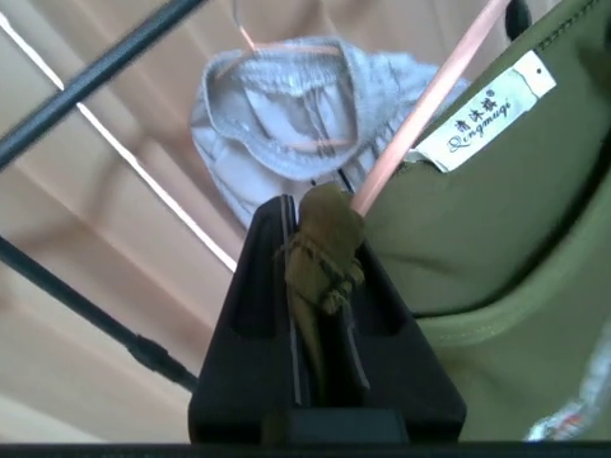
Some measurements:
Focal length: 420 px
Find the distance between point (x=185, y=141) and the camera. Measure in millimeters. 641 millimeters, roughly.
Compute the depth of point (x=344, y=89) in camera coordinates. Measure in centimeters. About 45.1 centimeters from the camera.
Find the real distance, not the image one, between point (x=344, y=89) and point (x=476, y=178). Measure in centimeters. I get 30.0 centimeters.
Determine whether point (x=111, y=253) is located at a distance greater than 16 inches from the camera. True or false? True.
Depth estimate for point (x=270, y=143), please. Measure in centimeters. Point (x=270, y=143) sits about 54.7 centimeters away.
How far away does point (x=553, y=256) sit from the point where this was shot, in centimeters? Looks like 20.7 centimeters.
